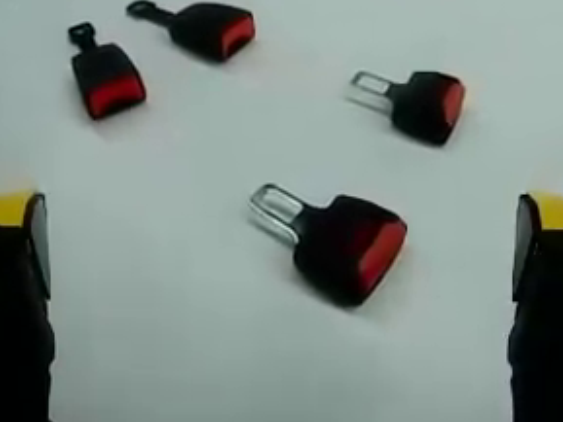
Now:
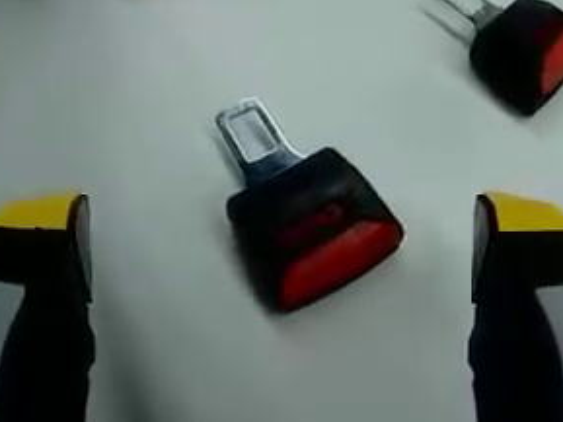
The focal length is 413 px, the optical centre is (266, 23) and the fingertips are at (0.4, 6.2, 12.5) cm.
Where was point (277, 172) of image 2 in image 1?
[322, 211]
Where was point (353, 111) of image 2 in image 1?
[327, 172]
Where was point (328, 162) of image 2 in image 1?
[347, 200]
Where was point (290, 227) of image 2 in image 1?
[352, 239]
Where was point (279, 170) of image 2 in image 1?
[322, 211]
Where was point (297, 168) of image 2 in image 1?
[331, 210]
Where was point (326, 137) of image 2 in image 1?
[324, 193]
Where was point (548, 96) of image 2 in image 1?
[450, 129]
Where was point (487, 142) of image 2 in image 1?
[420, 169]
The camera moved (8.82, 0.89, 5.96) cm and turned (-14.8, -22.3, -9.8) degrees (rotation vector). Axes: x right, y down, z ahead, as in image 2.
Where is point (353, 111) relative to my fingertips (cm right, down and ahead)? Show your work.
Same point in image 1: (327, 172)
Lens distortion: small
Corrected for the turn = (327, 172) rotated by (14.8, 22.3, 9.8) degrees = (480, 93)
Shift in x = 480 - 353 = 127 px
Pixels from centre = 480 - 266 = 214 px
Depth = (focal length × move right - pixels from centre × move ahead) / shift = (413 × 8.82 - 214 × 5.96) / 127 = (3642.66 - 1275.44) / 127 = 2367.22 / 127 = 18.6 cm
Right of the camera ≈ 4.1 cm
Down from the camera ≈ 4.1 cm
From the fingertips = (right, down, depth) - fingertips = (4.1, 4.1, 18.6) - (0.4, 6.2, 12.5) = (3.7, -2.1, 6.1) cm
Between the fingers? no
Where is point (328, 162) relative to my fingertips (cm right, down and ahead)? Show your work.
Same point in image 1: (347, 200)
Lens distortion: large, but it has little effect on this depth
Corrected for the turn = (347, 200) rotated by (14.8, 22.3, 9.8) degrees = (495, 126)
Shift in x = 495 - 328 = 167 px
Pixels from centre = 495 - 266 = 229 px
Depth = (focal length × move right - pixels from centre × move ahead) / shift = (413 × 8.82 - 229 × 5.96) / 167 = (3642.66 - 1364.84) / 167 = 2277.82 / 167 = 13.6 cm
Right of the camera ≈ 2.2 cm
Down from the camera ≈ 4.8 cm
From the fingertips = (right, down, depth) - fingertips = (2.2, 4.8, 13.6) - (0.4, 6.2, 12.5) = (1.8, -1.4, 1.1) cm
Between the fingers? maybe
